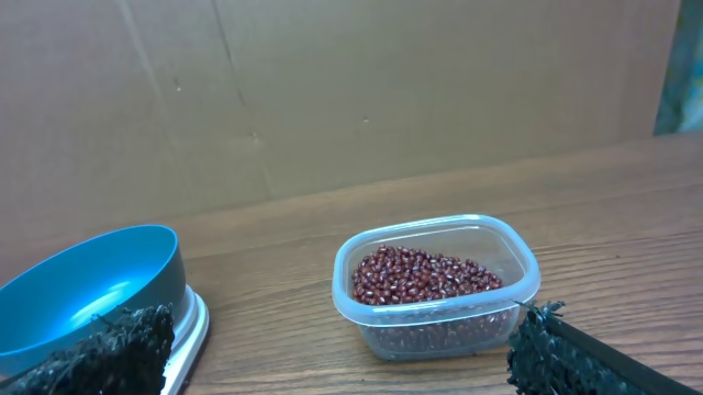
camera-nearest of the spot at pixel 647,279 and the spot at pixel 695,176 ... the spot at pixel 647,279
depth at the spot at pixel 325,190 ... 65 centimetres
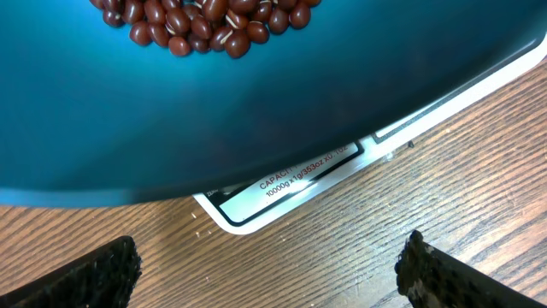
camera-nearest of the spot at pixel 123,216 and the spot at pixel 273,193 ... the spot at pixel 273,193
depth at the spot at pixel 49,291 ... 6 centimetres
